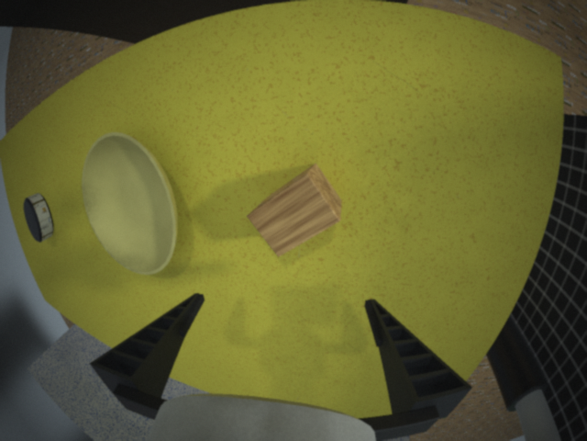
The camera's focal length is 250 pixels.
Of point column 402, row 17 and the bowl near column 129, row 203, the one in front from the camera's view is point column 402, row 17.
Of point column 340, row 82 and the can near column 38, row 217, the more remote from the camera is the can near column 38, row 217.
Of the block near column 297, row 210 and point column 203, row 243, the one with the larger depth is point column 203, row 243.
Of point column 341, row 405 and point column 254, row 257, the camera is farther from point column 341, row 405.
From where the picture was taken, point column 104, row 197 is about 211mm away.
